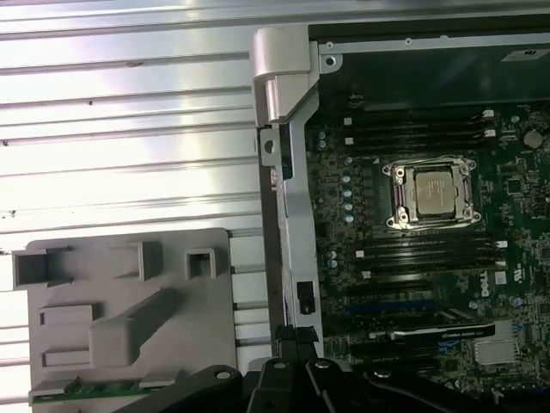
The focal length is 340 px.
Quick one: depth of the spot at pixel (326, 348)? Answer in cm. 35.3 centimetres
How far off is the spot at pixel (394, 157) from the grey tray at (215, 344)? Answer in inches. 10.9 inches
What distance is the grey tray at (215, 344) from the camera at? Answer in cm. 36.3 centimetres
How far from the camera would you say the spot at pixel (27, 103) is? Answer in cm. 37.6 centimetres
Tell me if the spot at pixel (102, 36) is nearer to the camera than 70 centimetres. yes
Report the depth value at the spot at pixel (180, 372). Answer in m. 0.358 metres
